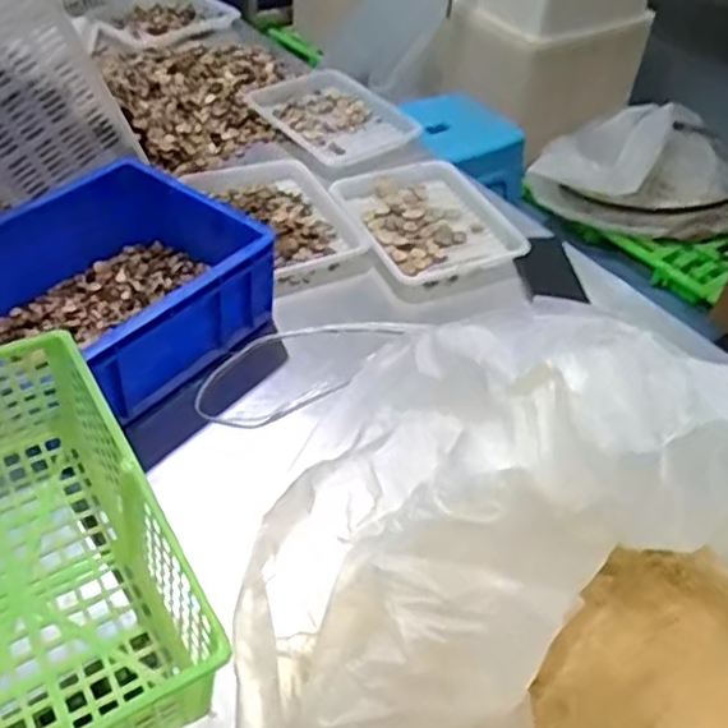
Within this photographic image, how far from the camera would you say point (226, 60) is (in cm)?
139.7

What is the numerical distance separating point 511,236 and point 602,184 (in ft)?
3.834

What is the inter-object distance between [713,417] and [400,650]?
19.5 centimetres

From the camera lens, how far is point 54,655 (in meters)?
0.560

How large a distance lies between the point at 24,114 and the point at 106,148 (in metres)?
0.116

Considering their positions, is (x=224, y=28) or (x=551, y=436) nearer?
(x=551, y=436)

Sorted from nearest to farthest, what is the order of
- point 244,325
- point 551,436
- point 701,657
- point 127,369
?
point 551,436 → point 701,657 → point 127,369 → point 244,325

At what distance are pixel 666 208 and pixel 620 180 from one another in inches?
5.89

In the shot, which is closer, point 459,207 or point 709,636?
point 709,636

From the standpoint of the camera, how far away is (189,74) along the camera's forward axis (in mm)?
1316

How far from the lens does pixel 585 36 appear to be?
209.2cm

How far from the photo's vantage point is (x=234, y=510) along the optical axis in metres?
0.820

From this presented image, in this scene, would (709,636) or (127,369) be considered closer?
(709,636)

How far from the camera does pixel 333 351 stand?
2.966 feet

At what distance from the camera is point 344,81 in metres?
1.319

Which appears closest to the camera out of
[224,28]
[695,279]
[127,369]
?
[127,369]

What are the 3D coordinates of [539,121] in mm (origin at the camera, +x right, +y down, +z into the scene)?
(497, -685, 2204)

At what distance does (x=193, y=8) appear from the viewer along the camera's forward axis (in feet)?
4.994

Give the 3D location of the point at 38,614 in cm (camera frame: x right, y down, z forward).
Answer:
(-24.2, 18.7, 58.0)

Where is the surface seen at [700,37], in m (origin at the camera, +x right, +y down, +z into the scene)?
(0.982, -0.953, 2.272)

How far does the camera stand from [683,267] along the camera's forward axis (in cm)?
208.6

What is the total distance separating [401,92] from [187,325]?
1673 mm

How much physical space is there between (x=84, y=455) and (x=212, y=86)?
834 mm
